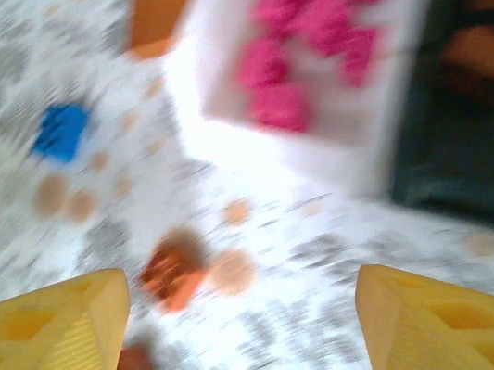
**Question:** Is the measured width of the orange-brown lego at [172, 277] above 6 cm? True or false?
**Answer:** False

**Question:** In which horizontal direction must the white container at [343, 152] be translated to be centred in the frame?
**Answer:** Left

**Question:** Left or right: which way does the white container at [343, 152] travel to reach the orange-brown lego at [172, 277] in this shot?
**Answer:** Left

